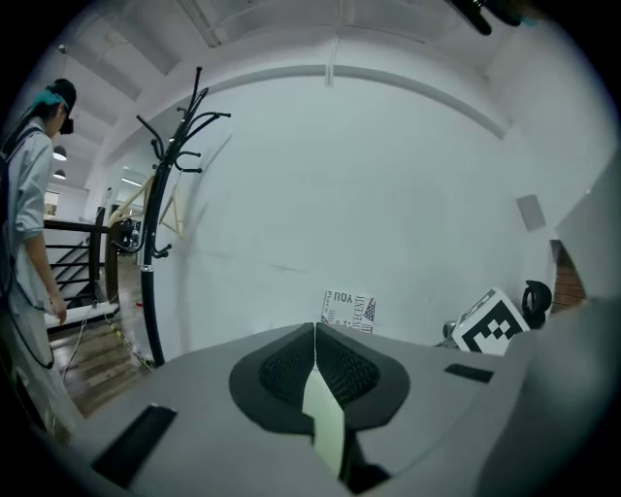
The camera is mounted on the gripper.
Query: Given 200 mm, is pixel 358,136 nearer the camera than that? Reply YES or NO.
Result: NO
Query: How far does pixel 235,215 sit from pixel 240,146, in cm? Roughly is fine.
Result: 35 cm
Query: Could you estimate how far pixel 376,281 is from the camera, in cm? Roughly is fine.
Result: 49 cm
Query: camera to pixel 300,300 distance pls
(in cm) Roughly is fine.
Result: 52 cm
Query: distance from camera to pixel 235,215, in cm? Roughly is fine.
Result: 55 cm
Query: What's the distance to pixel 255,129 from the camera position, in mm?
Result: 559 mm
